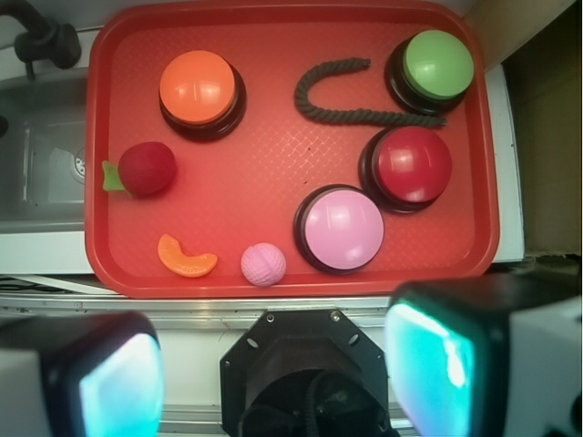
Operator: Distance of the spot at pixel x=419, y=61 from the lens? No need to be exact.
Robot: 275 mm
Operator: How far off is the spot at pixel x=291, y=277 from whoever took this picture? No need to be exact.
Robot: 288 mm
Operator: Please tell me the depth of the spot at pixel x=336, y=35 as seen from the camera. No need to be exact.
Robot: 306 mm
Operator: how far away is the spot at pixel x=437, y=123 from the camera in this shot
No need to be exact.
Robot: 296 mm
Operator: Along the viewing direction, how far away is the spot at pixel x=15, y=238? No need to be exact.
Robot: 304 mm
